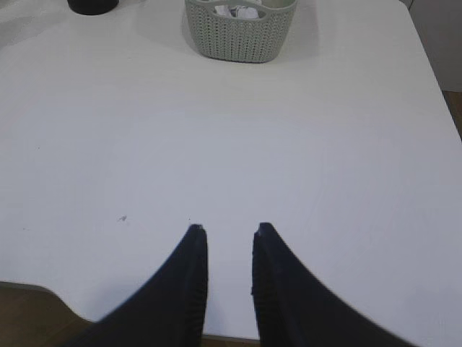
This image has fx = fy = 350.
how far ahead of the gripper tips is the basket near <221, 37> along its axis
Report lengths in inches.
15.8
